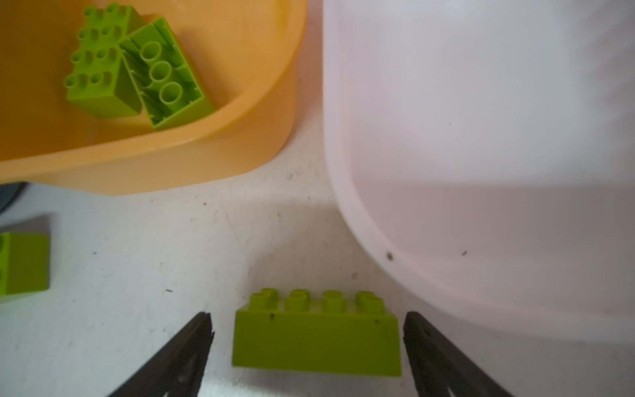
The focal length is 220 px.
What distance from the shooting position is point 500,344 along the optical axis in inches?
4.17

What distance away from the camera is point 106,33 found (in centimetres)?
14.0

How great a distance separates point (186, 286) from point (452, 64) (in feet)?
0.659

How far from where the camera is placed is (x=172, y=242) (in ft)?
0.427

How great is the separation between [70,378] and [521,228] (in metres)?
0.248

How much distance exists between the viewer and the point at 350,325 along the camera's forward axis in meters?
0.087

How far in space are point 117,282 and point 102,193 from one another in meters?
0.048

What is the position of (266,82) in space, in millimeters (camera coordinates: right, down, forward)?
(-12, -34, 70)

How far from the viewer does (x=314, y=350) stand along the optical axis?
0.281 feet

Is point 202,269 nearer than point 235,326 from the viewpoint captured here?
No

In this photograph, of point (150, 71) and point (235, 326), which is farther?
point (150, 71)

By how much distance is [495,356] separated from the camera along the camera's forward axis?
0.105m

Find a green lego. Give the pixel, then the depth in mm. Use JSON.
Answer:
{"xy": [316, 340], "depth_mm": 87}

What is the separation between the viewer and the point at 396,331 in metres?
0.086

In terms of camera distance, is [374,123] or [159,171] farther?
[374,123]

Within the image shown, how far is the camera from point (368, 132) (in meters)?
0.132

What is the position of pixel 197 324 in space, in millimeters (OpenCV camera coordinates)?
(-40, 45, 84)

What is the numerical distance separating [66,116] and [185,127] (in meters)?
0.133
